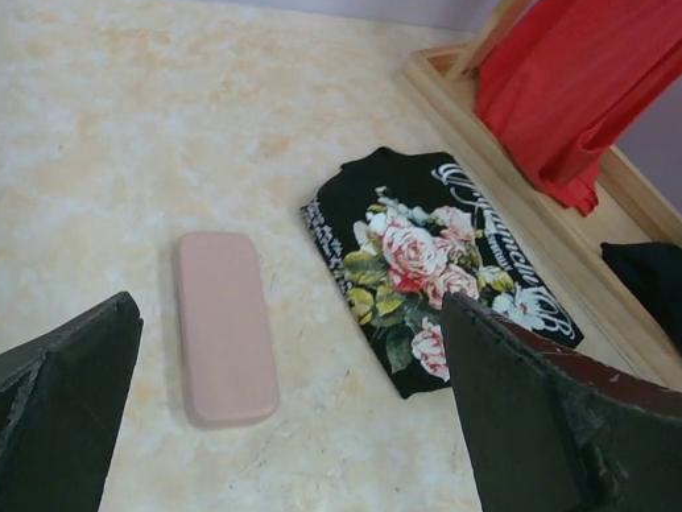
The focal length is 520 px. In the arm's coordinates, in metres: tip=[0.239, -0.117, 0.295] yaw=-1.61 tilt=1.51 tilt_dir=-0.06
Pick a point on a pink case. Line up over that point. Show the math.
Pink case: pixel (226, 341)
Spot straight below the gripper: (170, 489)
Gap right in the image ~ 0.025 m
Gap up in the image ~ 0.103 m
Image right, in the arm's axes = (cos(yaw), sin(yaw)) = (cos(-1.61), sin(-1.61)) = (-0.039, -0.999)
Image up, in the arm's axes = (-sin(yaw), cos(yaw)) = (0.999, -0.039)
Move = gap right * image right + gap up * image up = 0.025 * (-0.039, -0.999) + 0.103 * (0.999, -0.039) = (0.102, -0.029) m
Target = tip + move = (0.239, -0.117) + (0.102, -0.029) = (0.341, -0.146) m
Length of the move = sqrt(0.102**2 + (-0.029)**2) = 0.106 m
Lined up already (within 0.02 m)? 0.106 >= 0.02, so no
